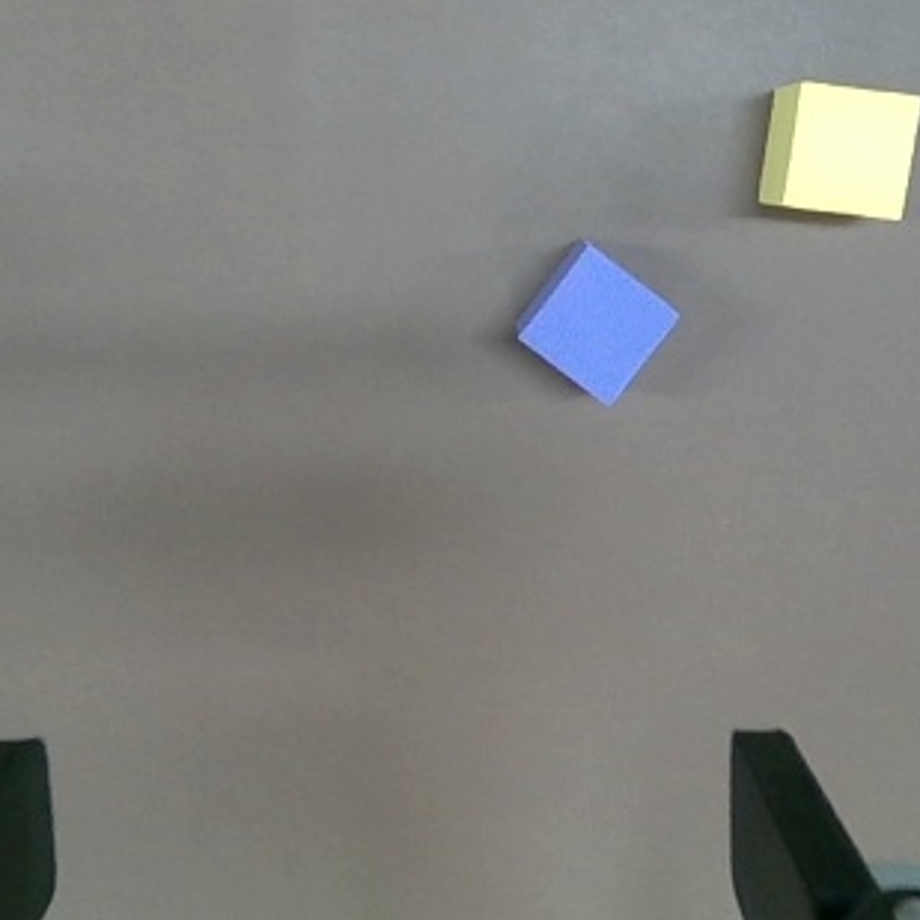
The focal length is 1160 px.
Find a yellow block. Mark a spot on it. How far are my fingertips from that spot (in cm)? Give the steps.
Where the fingertips would meet: pixel (392, 754), depth ≈ 16.4 cm
Yellow block: pixel (841, 144), depth ≈ 56.8 cm
Forward = object depth - fingertip depth = 56.8 - 16.4 = 40.4 cm
Right of the fingertips ≈ 19.5 cm
Down from the fingertips ≈ -15.4 cm
Distance = √(forward² + right² + down²) = √(40.4² + 19.5² + (-15.4)²) = 47.4 cm
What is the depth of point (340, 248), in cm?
64.6
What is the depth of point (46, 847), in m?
0.173
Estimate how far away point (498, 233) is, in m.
0.641
